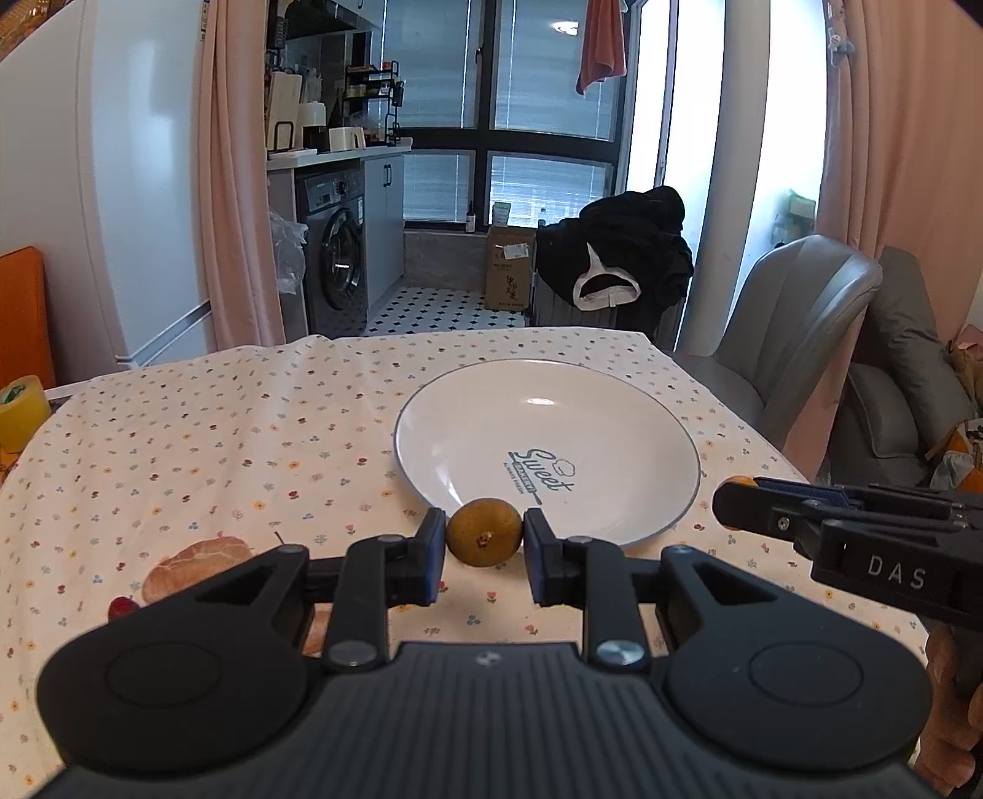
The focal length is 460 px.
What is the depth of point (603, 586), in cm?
8.0
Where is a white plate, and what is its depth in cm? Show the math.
Location: (646, 425)
Edge pixels: (399, 416), (700, 477)
Size in pixels = sqrt((700 - 399)^2 + (477 - 416)^2) = 307 px
True size ≈ 20.6 cm
Distance from the camera = focal length * true size / size in pixels = 460 * 20.6 / 307 = 30.9 cm
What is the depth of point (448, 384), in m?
0.353
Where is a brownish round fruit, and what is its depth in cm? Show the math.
Location: (484, 532)
Edge pixels: (484, 498), (484, 567)
Size in pixels = 567 - 498 = 69 px
True size ≈ 2.2 cm
Distance from the camera = focal length * true size / size in pixels = 460 * 2.2 / 69 = 14.7 cm
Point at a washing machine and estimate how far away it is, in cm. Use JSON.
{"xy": [335, 259], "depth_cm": 169.8}
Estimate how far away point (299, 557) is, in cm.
8.9
